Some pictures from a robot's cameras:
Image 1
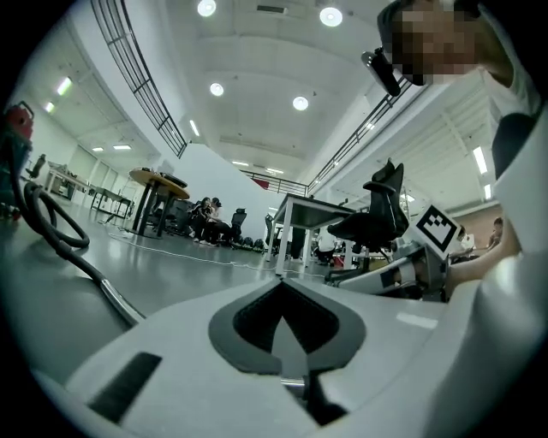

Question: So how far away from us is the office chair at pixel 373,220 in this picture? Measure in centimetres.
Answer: It's 70 centimeters away.

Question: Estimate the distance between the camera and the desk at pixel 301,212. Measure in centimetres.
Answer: Somewhere near 148 centimeters.

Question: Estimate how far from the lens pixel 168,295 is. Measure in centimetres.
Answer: Somewhere near 32 centimeters.

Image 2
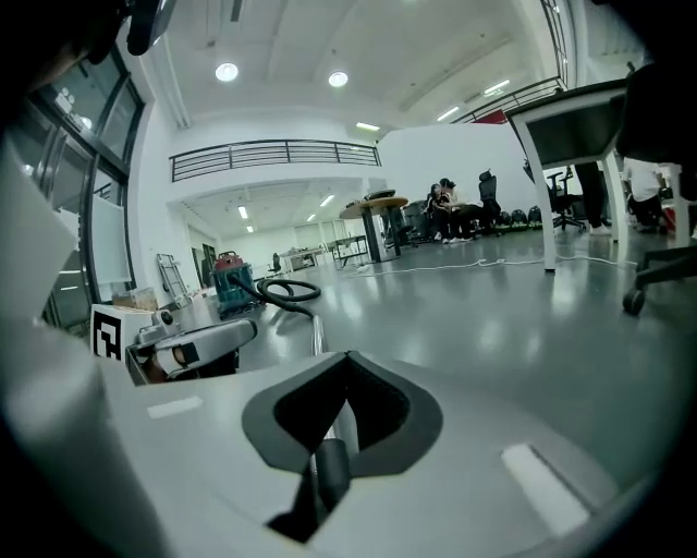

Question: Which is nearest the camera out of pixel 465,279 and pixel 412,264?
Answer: That would be pixel 465,279.

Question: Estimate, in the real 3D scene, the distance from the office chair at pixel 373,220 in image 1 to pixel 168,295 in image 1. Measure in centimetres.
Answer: My estimate is 109 centimeters.

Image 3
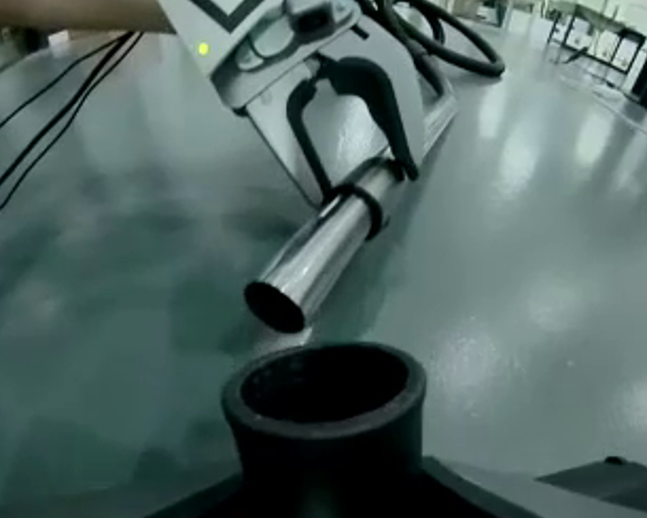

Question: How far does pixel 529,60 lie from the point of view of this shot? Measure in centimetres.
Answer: Depth: 121 centimeters.

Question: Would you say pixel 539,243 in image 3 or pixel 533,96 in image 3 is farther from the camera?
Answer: Looks like pixel 533,96 in image 3.

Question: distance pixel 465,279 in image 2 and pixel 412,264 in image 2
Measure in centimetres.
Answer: The distance is about 74 centimeters.

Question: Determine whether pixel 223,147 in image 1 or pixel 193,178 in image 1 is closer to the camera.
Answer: Pixel 193,178 in image 1 is the nearer one.

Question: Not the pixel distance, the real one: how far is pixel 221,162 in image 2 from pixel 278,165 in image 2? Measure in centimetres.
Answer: Around 149 centimeters.

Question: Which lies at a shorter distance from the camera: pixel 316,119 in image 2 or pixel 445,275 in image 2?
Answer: pixel 445,275 in image 2

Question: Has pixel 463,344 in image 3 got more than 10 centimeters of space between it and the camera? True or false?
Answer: true

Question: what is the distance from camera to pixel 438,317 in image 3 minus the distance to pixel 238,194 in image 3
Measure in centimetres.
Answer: Roughly -11 centimeters.

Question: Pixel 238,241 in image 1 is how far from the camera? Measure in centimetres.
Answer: 379 centimeters from the camera.

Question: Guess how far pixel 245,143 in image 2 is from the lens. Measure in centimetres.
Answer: Looks like 320 centimeters.

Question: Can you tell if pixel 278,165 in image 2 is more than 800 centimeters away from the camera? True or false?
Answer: false

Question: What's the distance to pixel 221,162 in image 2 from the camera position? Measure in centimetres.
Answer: 303 centimeters.

